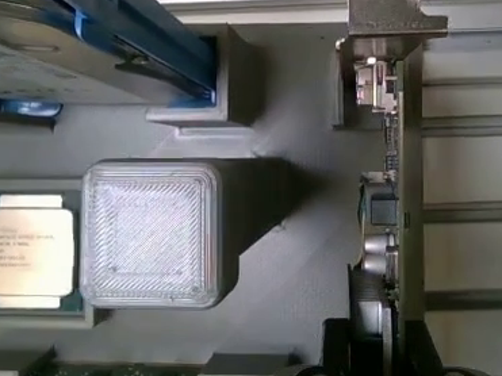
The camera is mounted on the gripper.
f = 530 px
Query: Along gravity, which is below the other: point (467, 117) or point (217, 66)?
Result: Point (467, 117) is lower.
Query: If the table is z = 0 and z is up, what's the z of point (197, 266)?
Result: It's 14.5 cm up.
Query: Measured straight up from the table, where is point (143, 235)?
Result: Its height is 14.5 cm.
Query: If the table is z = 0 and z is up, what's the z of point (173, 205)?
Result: It's 14.5 cm up.
